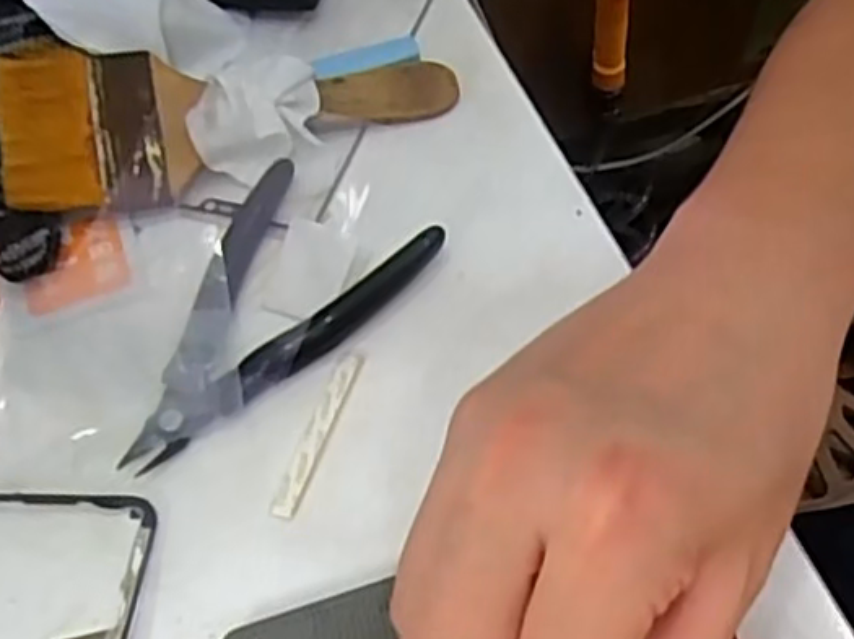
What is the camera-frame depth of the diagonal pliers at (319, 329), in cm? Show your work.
Opposite edges: (119, 466), (442, 227)
True size across the view ~ 13.3 cm
Size in the image = sqrt((442 - 119)**2 + (466 - 227)**2) = 402 px
Focal length ~ 940 px
Distance = focal length * true size / size in the image = 940 * 13.3 / 402 = 31.1 cm
